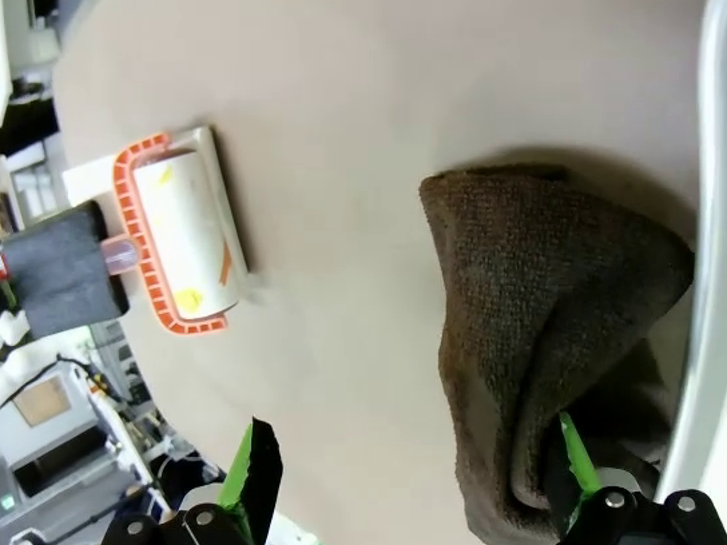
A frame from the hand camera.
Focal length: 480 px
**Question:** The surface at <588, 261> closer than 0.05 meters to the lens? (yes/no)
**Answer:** no

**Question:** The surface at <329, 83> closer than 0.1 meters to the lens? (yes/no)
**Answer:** no

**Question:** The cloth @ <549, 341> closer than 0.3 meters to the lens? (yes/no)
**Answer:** yes

